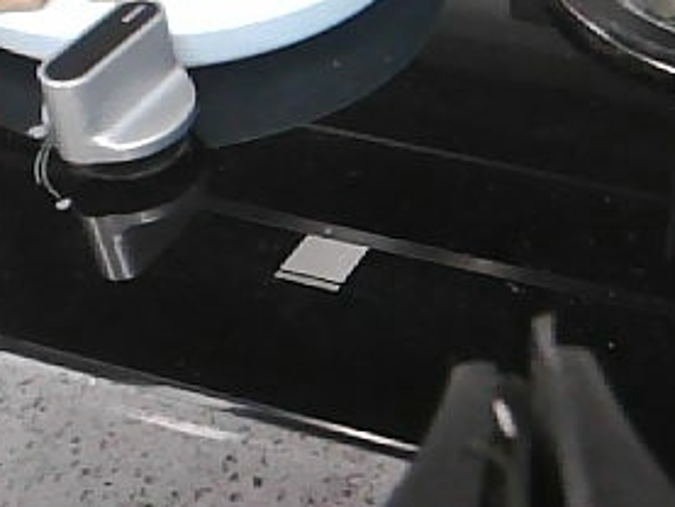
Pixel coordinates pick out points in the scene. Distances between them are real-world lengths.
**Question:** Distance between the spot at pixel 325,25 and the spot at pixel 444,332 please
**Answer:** Around 0.128 meters, point to point.

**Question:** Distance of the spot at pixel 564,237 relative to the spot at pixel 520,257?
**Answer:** 0.014 meters

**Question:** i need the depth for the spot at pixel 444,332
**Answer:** Approximately 0.299 meters.

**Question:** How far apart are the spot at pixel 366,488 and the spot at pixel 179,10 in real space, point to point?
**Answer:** About 0.192 meters apart.

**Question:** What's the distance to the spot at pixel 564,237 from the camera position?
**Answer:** Estimated at 0.317 meters.

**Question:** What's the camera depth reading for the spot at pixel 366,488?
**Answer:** Its depth is about 0.276 meters.

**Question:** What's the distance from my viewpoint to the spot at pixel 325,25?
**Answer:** The depth is 0.382 meters.

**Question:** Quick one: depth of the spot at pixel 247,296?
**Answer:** The camera is 0.314 meters from the spot at pixel 247,296.

